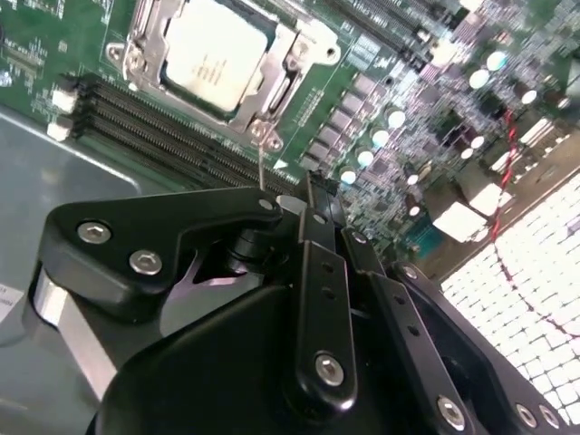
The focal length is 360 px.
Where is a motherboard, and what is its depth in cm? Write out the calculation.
Location: (391, 99)
Endpoints: (46, 130), (572, 130)
Size in the image = 572 − 46 = 526 px
Real size ≈ 26.4 cm
Depth = focal length × real size / size in the image = 360 × 26.4 / 526 = 18.1 cm
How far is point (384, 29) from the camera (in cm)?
16.2
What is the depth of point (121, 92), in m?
0.191
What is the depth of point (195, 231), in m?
0.092
